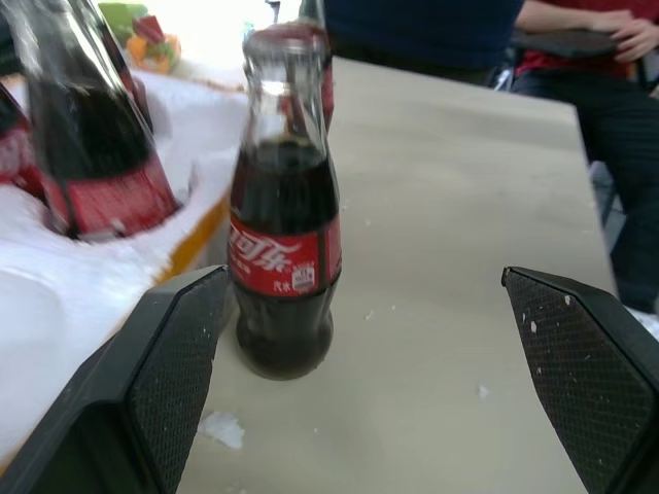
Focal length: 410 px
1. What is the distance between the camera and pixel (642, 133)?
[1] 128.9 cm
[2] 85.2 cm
[2] 85.2 cm
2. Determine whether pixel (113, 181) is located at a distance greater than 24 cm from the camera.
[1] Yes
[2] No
[2] No
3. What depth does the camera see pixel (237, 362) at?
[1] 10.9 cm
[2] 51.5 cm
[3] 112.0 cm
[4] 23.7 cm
[4] 23.7 cm
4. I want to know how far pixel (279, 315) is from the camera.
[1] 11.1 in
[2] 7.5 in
[2] 7.5 in
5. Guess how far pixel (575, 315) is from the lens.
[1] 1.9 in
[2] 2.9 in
[2] 2.9 in
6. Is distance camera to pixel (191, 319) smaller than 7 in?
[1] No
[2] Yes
[2] Yes
